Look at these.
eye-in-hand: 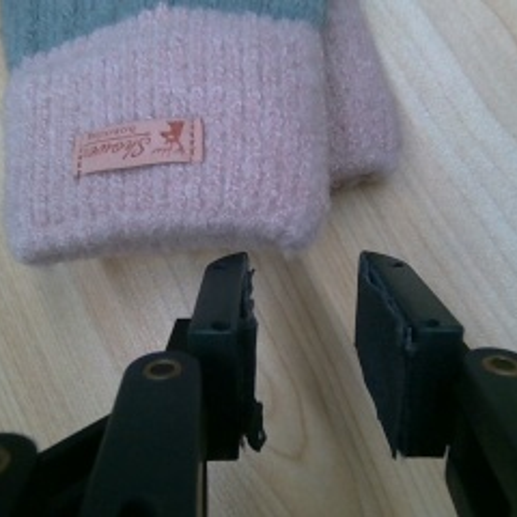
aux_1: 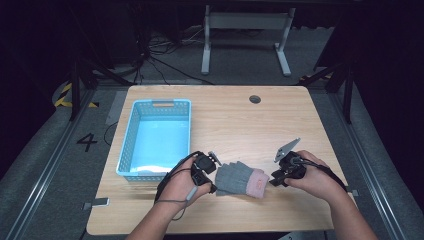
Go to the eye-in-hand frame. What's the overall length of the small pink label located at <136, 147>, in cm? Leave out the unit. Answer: 3.2
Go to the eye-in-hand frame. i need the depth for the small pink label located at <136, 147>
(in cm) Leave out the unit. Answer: 10.9
